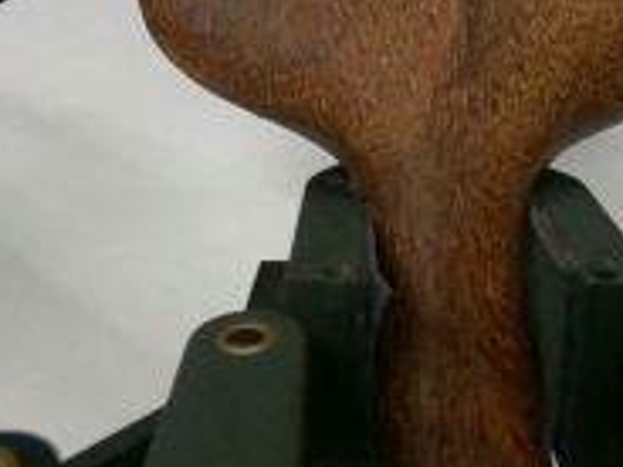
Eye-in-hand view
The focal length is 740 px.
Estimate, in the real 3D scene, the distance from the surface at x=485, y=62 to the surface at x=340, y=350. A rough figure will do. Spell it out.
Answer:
four centimetres
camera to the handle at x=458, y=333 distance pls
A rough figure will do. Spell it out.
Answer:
eight centimetres
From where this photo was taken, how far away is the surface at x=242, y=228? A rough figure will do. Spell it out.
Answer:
thirty-one centimetres
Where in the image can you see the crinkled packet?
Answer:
no crinkled packet in view
